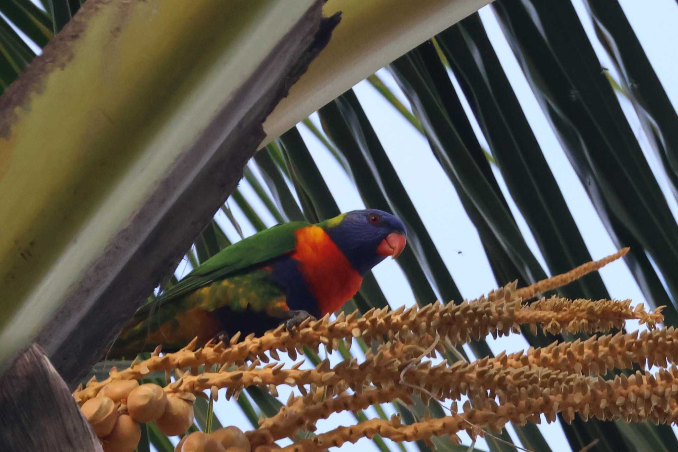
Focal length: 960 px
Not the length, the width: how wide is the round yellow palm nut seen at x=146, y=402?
My estimate is 0.026 meters.
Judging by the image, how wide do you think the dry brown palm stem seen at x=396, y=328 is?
About 0.019 meters across.
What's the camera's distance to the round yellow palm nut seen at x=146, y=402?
Depth: 0.602 meters.
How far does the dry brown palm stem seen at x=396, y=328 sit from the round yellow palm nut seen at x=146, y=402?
roughly 0.164 meters
